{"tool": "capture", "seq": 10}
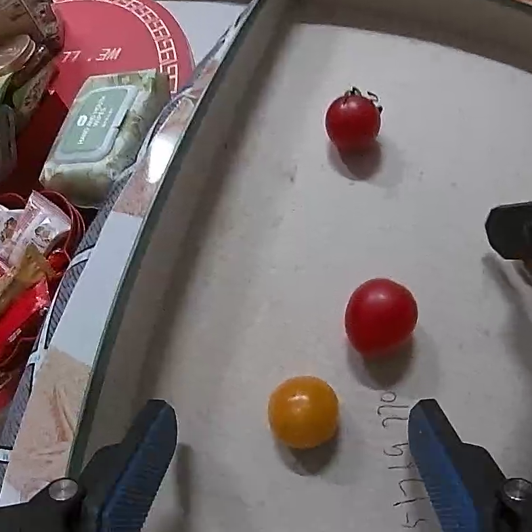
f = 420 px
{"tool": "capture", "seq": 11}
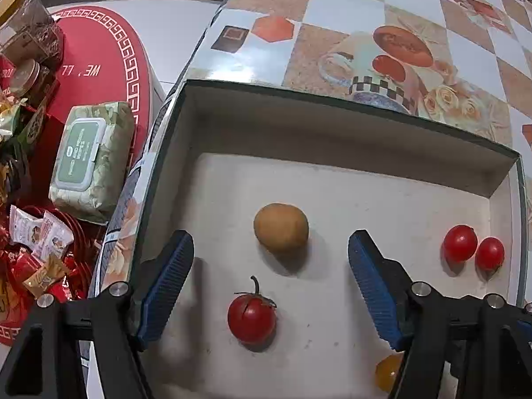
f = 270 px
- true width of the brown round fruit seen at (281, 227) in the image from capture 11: 25 millimetres
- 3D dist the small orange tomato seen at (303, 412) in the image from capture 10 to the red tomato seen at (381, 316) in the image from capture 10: 36 millimetres
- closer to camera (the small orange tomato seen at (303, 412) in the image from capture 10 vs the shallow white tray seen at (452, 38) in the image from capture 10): the small orange tomato
